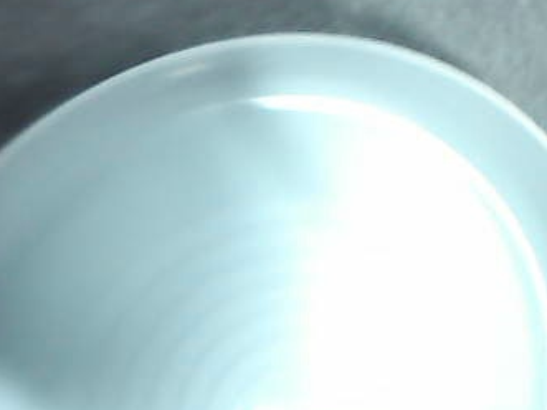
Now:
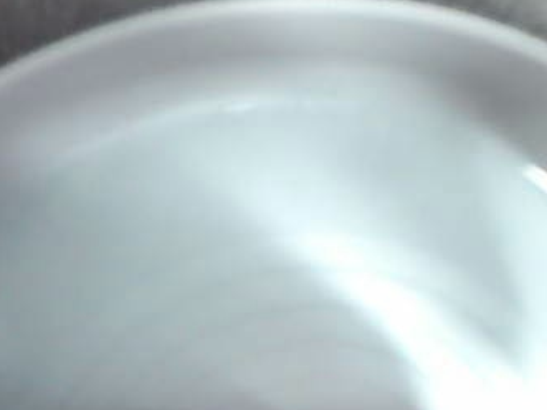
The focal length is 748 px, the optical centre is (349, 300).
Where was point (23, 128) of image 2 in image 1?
[104, 119]
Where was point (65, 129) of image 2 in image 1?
[129, 121]
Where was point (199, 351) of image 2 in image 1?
[215, 283]
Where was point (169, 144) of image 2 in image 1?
[196, 133]
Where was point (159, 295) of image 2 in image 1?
[187, 241]
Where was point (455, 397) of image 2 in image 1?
[397, 318]
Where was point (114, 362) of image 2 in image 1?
[155, 291]
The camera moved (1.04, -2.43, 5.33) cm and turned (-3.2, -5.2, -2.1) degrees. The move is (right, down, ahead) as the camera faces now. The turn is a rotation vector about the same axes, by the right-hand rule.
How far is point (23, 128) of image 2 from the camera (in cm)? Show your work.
Same point in image 1: (104, 119)
Lens distortion: small
Without the rotation = (104, 119) rotated by (3.2, 5.2, 2.1) degrees = (181, 72)
Parallax in x = 181 - 23 = 158 px
Pixels from centre = 181 - 349 = -168 px
Depth = (focal length * move right - pixels from centre * move ahead) / parallax = (748 * 1.04 - (-168) * 5.33) / 158 = (777.92 - (-895.44)) / 158 = 1673.36 / 158 = 10.6 cm
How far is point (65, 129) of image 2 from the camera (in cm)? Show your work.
Same point in image 1: (129, 121)
Lens distortion: small
Without the rotation = (129, 121) rotated by (3.2, 5.2, 2.1) degrees = (206, 74)
Parallax in x = 206 - 65 = 141 px
Pixels from centre = 206 - 349 = -143 px
Depth = (focal length * move right - pixels from centre * move ahead) / parallax = (748 * 1.04 - (-143) * 5.33) / 141 = (777.92 - (-762.19)) / 141 = 1540.11 / 141 = 10.9 cm
